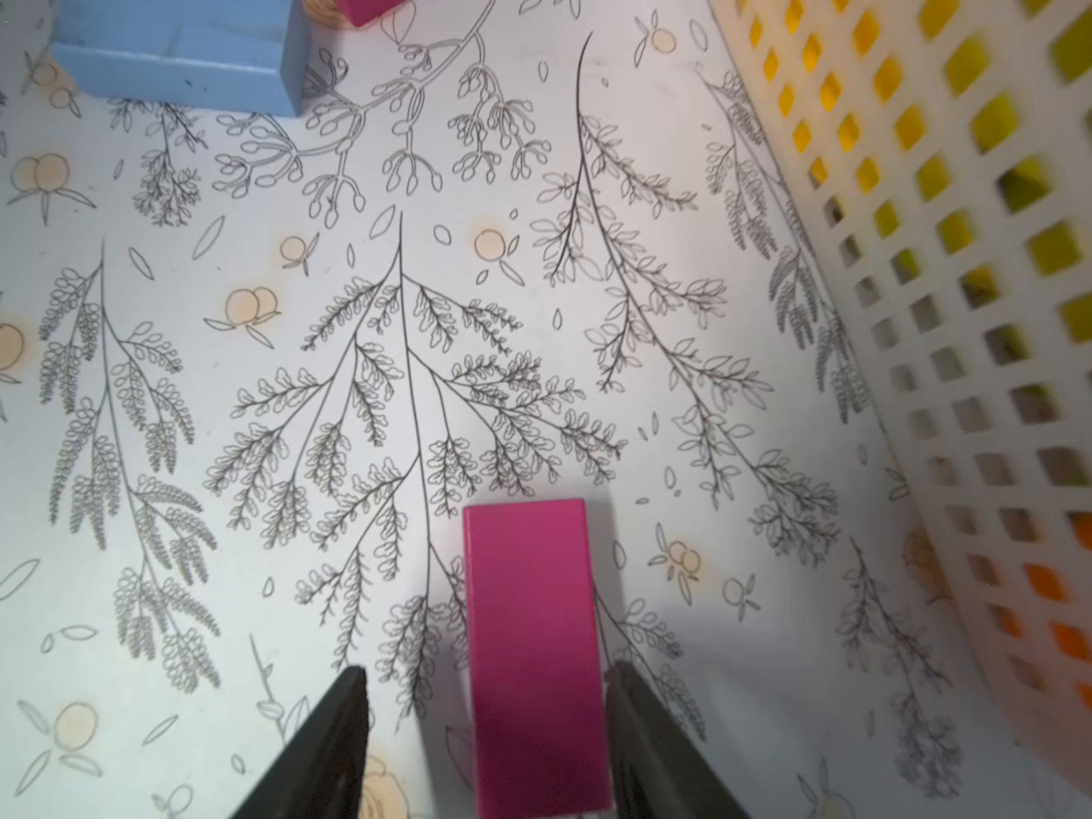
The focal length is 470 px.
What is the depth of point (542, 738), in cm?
10.2
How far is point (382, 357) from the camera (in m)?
0.130
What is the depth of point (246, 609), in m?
0.116
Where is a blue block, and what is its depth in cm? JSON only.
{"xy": [207, 54], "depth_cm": 12.9}
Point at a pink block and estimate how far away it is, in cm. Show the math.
Position in the image: (542, 773)
Edges: (471, 665), (597, 655)
Size in the image = √((597 - 471)² + (665 - 655)²) = 126 px
Real size ≈ 2.8 cm
Distance from the camera = focal length × real size / size in the image = 470 × 2.8 / 126 = 10.4 cm
